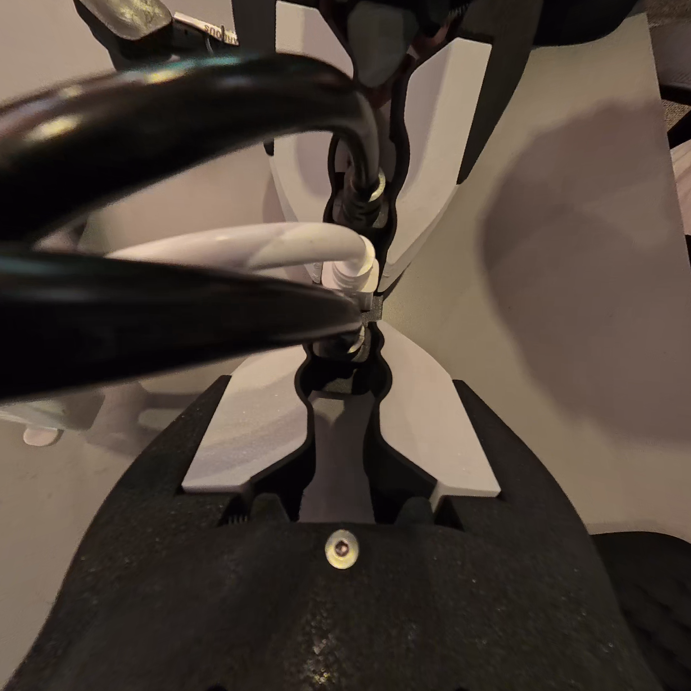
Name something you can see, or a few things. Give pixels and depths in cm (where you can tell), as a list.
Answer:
- label [216,32]: 15.3 cm
- white cord [243,247]
- black cord [187,112]
- narrow power strip [338,448]: 16.8 cm

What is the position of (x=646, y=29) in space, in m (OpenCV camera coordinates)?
(0.210, -0.220, 0.202)

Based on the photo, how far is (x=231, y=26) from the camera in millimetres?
186

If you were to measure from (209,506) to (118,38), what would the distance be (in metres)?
0.210

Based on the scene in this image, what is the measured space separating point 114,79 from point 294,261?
0.036 m

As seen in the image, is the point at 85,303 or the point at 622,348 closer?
the point at 85,303

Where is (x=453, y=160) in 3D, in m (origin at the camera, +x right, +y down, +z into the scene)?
(0.042, -0.072, 0.113)

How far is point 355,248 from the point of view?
3.10 inches

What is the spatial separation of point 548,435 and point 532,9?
19.1 centimetres

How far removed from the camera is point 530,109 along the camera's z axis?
0.631 feet

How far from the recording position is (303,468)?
0.235 ft

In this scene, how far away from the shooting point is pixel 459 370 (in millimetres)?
175

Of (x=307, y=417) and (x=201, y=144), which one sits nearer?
(x=201, y=144)

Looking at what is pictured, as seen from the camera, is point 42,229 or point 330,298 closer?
point 42,229

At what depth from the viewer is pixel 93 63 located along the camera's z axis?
7.06 inches

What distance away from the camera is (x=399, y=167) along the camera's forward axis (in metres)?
0.123

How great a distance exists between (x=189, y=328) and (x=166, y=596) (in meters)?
0.041

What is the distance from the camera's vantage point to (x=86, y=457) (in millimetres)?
160
